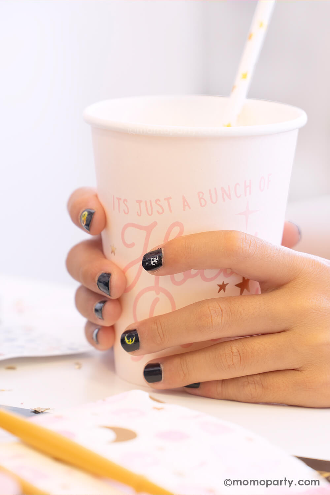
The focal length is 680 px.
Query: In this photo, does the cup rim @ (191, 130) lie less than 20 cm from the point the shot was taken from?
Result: no
